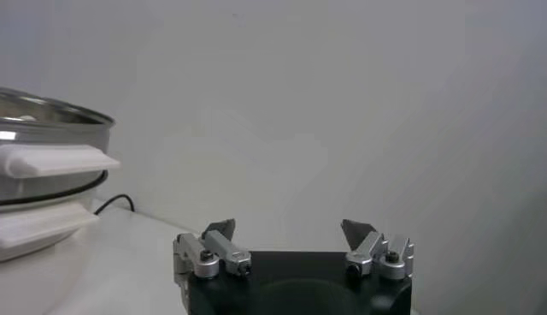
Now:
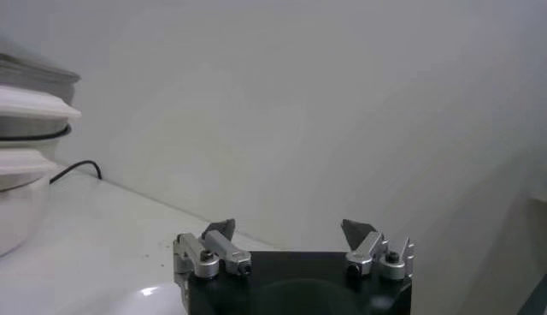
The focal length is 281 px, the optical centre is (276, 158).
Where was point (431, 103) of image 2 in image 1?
[473, 113]
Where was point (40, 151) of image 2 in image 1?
[81, 204]
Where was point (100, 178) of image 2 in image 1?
[133, 211]
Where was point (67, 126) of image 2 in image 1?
[103, 171]
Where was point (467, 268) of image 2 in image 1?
[531, 292]
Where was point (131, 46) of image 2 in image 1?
[156, 78]
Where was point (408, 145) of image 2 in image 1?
[452, 160]
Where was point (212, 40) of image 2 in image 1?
[236, 66]
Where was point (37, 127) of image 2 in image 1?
[78, 180]
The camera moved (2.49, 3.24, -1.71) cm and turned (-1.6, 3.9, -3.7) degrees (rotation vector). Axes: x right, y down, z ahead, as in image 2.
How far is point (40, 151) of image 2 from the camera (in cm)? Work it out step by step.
Match in image 1: (81, 204)
Lens distortion: small
Corrected for the turn = (81, 204) rotated by (1.6, -3.9, 3.7) degrees = (50, 184)
Shift in y = 184 - 151 = 33 px
Pixels from centre = 184 - 158 = 26 px
Depth = (focal length * move down - pixels from centre * move ahead) / shift = (281 * 3.24 - 26 * (-1.71)) / 33 = (910.44 - (-44.46)) / 33 = 954.9 / 33 = 28.9 cm
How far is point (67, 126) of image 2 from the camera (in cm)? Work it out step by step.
Match in image 1: (103, 171)
Lens distortion: small
Corrected for the turn = (103, 171) rotated by (1.6, -3.9, 3.7) degrees = (75, 151)
Shift in y = 151 - 126 = 25 px
Pixels from centre = 151 - 158 = -7 px
Depth = (focal length * move down - pixels from centre * move ahead) / shift = (281 * 3.24 - (-7) * (-1.71)) / 25 = (910.44 - 11.97) / 25 = 898.47 / 25 = 35.9 cm
